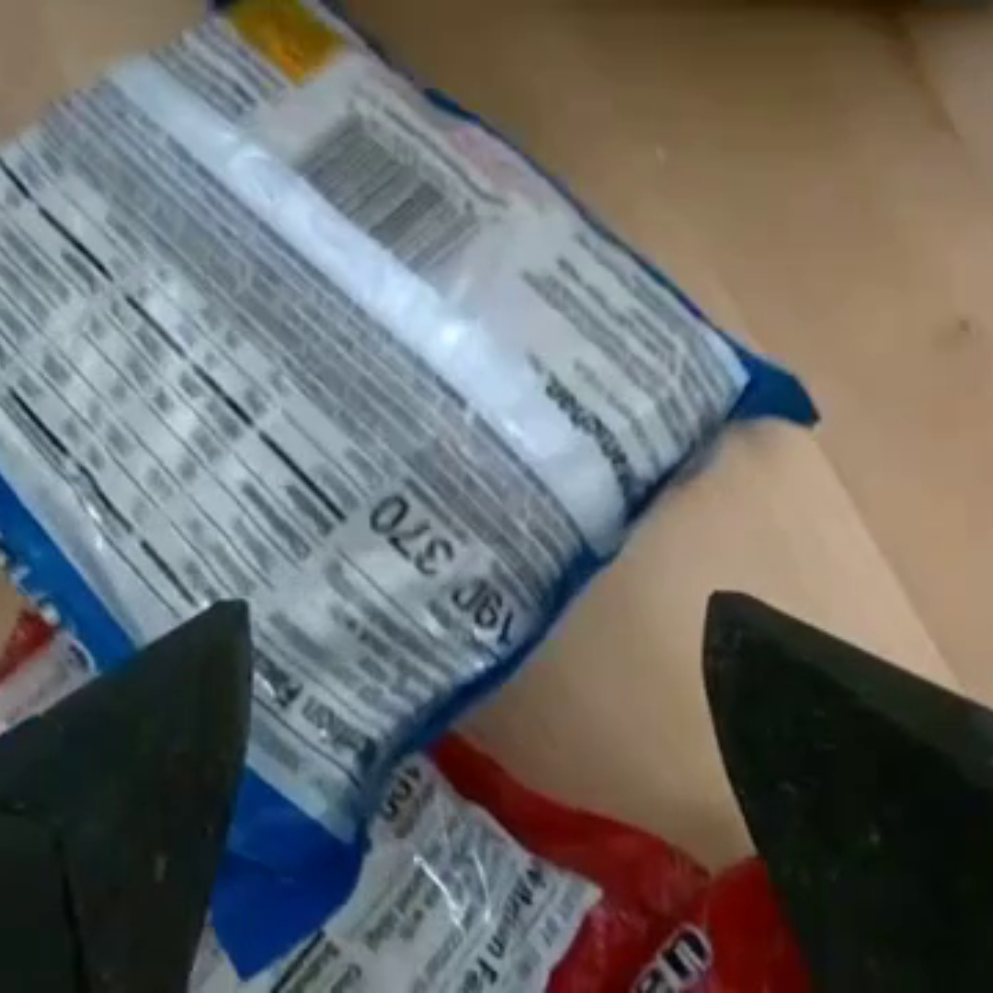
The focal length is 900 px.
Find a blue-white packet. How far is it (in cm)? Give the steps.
Position in the image: (255, 346)
Edge pixels: (60, 620), (519, 154)
Span in the image = √((519 − 60)² + (620 − 154)²) = 654 px
True span ≈ 9.9 cm
Distance from the camera = focal length × true span ÷ span in the image = 900 × 9.9 ÷ 654 = 13.6 cm
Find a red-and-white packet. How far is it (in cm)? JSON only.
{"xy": [475, 859], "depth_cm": 13.1}
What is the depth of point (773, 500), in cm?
15.0
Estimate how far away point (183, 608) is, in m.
0.121
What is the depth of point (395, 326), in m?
0.128
